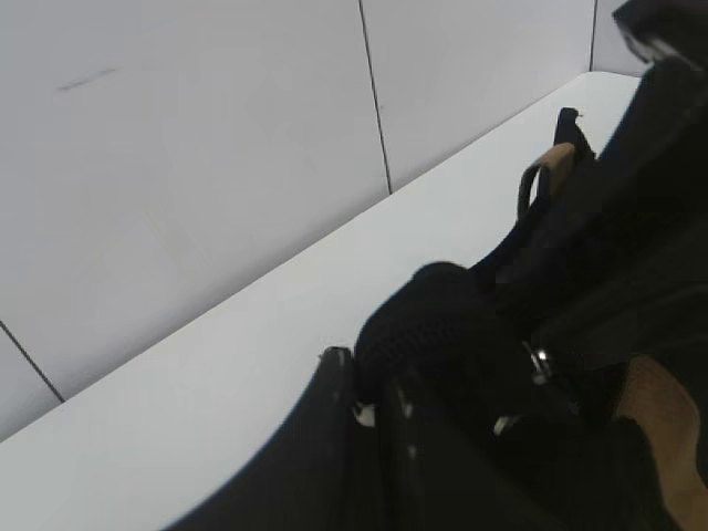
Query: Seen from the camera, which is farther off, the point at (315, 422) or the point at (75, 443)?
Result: The point at (75, 443), it's more distant.
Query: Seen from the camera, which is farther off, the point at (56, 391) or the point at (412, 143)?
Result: The point at (412, 143), it's more distant.
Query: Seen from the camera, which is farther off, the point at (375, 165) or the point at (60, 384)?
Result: The point at (375, 165), it's more distant.
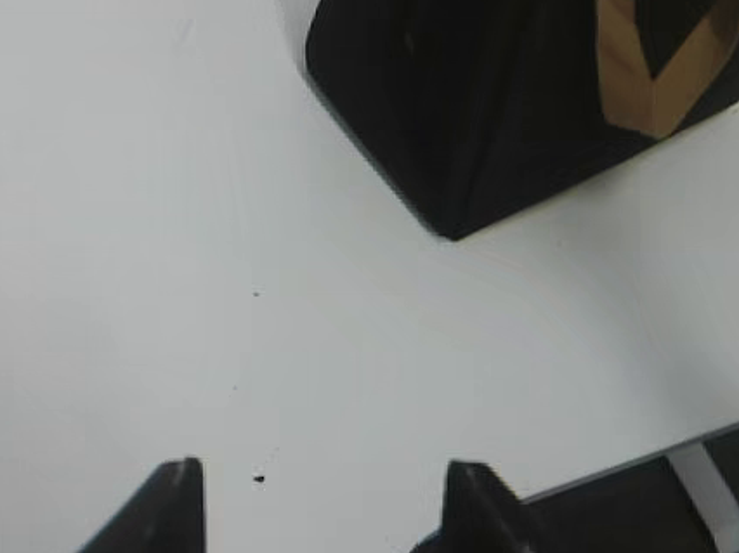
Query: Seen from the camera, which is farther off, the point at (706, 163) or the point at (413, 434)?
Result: The point at (706, 163), it's more distant.
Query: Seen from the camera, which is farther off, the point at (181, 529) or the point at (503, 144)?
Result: The point at (503, 144), it's more distant.
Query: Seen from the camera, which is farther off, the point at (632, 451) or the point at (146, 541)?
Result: The point at (632, 451), it's more distant.
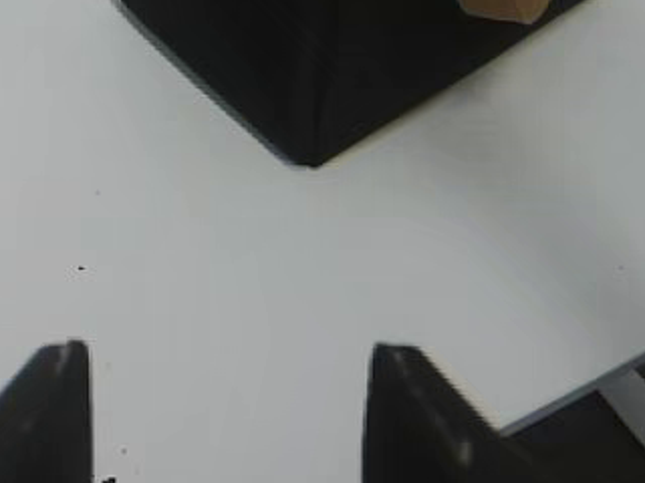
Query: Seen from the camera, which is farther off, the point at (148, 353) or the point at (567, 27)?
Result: The point at (567, 27), it's more distant.
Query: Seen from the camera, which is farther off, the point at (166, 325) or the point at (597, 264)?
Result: The point at (597, 264), it's more distant.
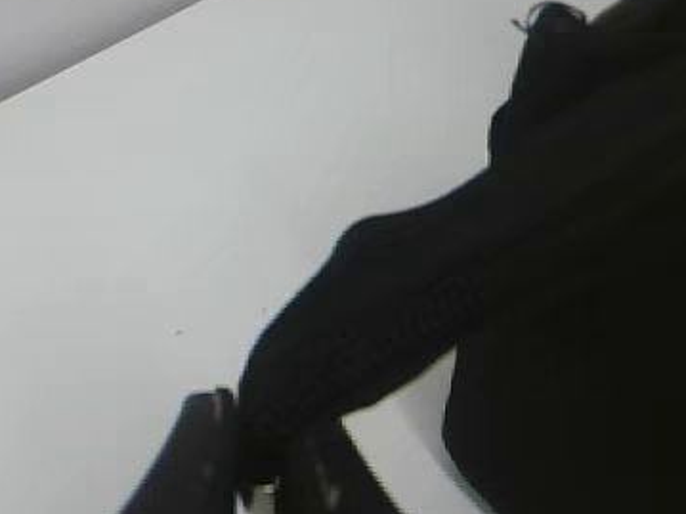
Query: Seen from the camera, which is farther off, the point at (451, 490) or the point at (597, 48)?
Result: The point at (451, 490), it's more distant.
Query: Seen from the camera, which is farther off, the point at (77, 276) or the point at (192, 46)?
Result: The point at (192, 46), it's more distant.
